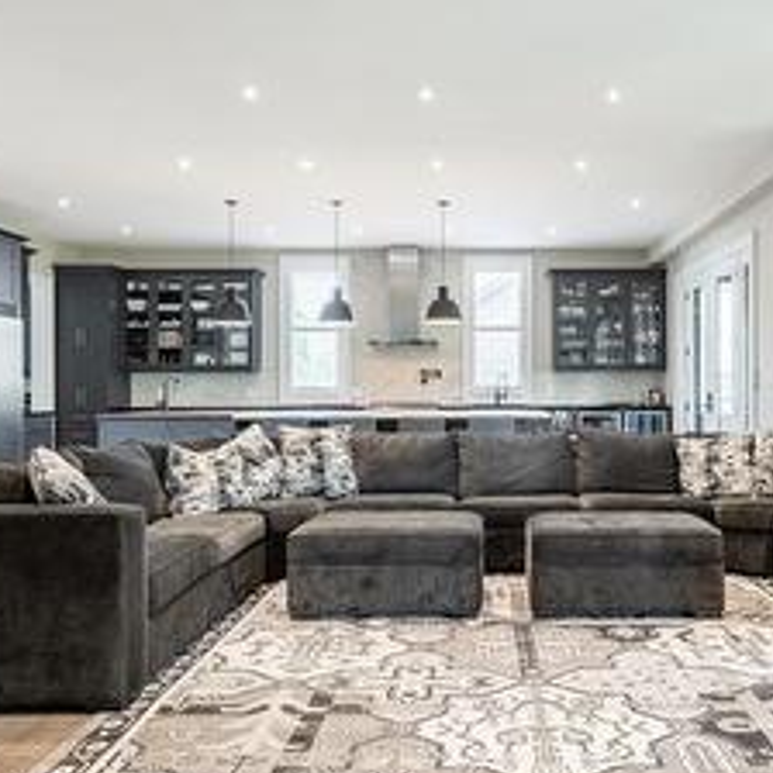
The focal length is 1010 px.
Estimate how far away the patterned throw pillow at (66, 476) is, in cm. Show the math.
Endpoints: (33, 497), (105, 498)
Real span ≈ 28.2 cm
Span in the image = √((105 − 33)² + (498 − 497)²) = 72 px
Depth = focal length × real span ÷ span in the image = 1010 × 28.2 ÷ 72 = 395.6 cm
